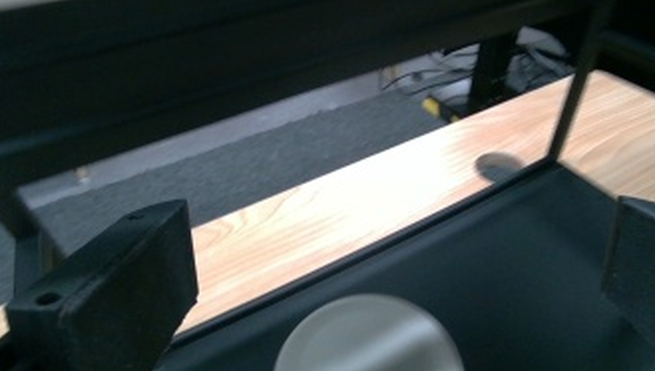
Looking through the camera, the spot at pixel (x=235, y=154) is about 63.4 inches away.
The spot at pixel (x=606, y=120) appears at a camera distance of 19.3 inches.
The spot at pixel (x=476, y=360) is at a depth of 11.3 inches.
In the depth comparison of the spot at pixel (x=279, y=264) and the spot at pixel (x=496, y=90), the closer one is the spot at pixel (x=279, y=264).
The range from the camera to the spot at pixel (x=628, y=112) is 19.7 inches.
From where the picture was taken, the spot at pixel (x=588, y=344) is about 11.3 inches away.
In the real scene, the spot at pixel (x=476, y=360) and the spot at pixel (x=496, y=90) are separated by 53.3 inches, point to point.
